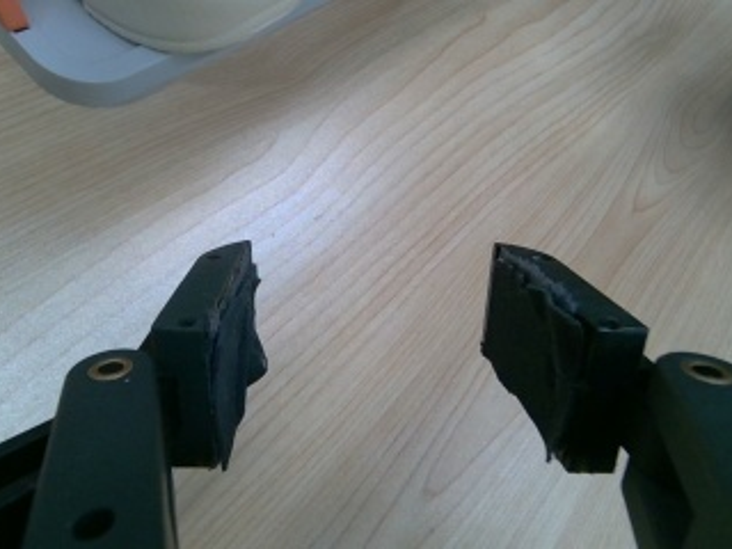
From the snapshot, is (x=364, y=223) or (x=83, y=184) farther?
(x=364, y=223)

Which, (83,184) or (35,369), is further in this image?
(83,184)

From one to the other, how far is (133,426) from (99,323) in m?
0.099

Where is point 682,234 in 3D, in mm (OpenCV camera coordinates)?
(166, -21, 275)

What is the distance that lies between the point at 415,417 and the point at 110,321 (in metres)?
0.104

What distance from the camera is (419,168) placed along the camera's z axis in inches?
8.52

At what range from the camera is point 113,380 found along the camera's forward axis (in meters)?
0.064

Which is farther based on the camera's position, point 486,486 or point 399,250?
point 399,250

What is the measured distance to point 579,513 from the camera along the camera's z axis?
0.612 ft

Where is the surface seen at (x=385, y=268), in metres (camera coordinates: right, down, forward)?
(0.007, -0.002, 0.190)

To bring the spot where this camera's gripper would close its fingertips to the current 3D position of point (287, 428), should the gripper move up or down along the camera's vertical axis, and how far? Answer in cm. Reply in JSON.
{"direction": "down", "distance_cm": 4.6}

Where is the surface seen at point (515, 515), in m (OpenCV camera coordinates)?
(0.051, 0.083, 0.175)

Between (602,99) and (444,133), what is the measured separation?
0.120m

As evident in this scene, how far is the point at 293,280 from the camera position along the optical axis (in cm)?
17.3

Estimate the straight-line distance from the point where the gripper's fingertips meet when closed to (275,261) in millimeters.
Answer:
69

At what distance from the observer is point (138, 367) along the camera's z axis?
0.067 meters

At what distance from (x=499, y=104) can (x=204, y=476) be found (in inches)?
8.49

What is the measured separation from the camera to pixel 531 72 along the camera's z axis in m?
0.275

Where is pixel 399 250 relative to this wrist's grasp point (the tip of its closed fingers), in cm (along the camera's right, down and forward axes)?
(1.2, -1.1, 8.4)

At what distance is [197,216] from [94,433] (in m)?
0.121

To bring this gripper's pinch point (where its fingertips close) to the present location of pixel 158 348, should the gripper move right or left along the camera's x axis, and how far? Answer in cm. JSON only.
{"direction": "left", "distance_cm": 3.0}

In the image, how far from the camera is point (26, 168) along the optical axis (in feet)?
0.487

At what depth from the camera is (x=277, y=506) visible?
0.144m

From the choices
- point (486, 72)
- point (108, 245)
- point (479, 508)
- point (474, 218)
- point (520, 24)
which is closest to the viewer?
point (108, 245)

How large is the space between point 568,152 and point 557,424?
0.213 m

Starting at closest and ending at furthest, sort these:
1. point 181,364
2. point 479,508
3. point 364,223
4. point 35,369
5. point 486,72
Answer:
point 181,364, point 35,369, point 479,508, point 364,223, point 486,72

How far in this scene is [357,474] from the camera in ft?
0.518
